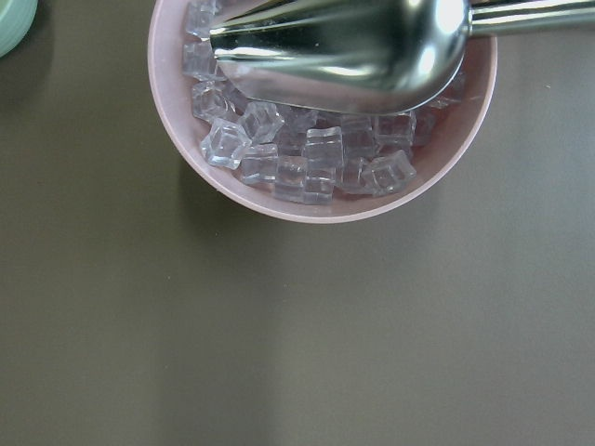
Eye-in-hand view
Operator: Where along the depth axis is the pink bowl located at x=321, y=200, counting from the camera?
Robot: 0.292 m.
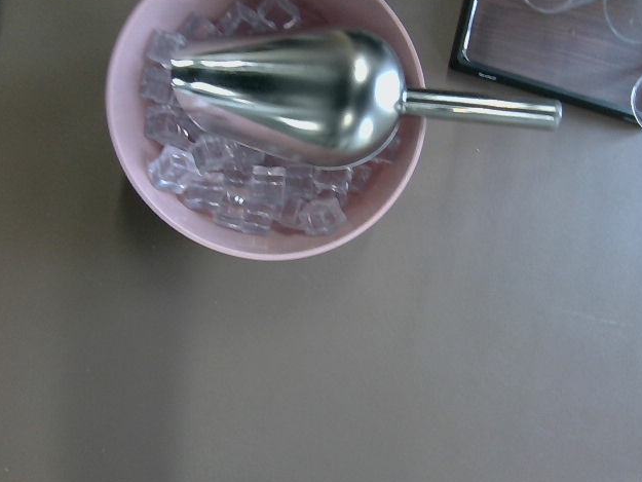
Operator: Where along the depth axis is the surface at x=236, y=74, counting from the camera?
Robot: 0.299 m.
